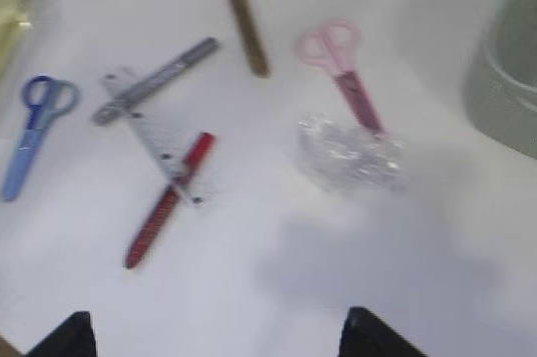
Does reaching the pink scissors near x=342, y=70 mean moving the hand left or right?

Right

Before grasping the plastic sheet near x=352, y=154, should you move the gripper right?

Yep

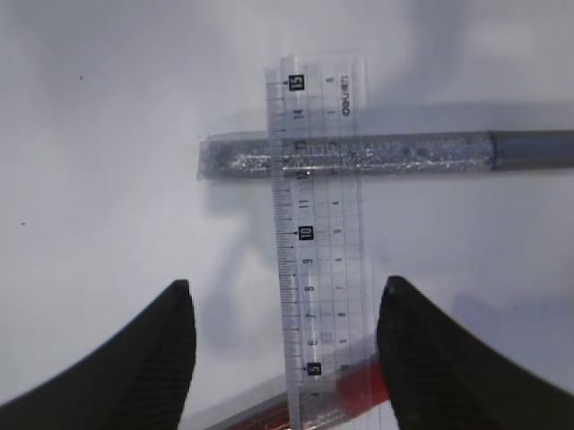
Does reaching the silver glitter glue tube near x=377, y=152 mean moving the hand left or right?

Right

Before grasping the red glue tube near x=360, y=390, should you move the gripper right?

Yep

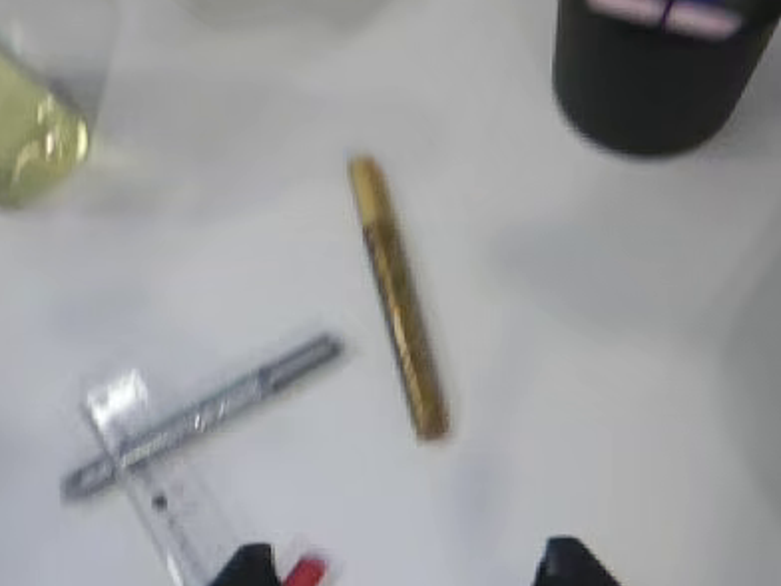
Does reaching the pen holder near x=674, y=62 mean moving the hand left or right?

Right

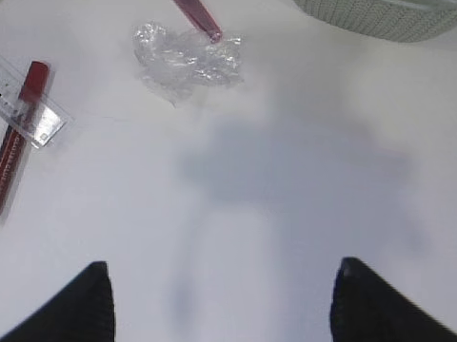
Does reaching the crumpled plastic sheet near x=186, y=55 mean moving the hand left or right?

Left

